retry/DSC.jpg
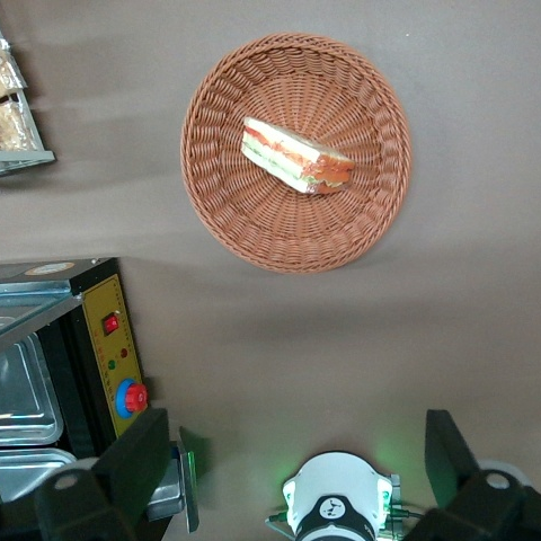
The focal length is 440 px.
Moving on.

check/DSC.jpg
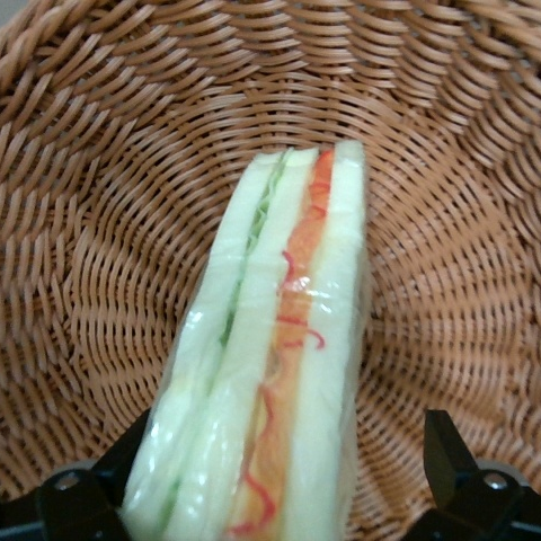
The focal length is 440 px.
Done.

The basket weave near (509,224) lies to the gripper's right.
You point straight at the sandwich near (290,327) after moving 0.000 meters left and 0.044 meters up.
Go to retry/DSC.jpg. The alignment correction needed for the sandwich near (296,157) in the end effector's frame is 0.027 meters left and 0.128 meters up.
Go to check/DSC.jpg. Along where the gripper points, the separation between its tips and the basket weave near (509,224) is 0.039 meters.
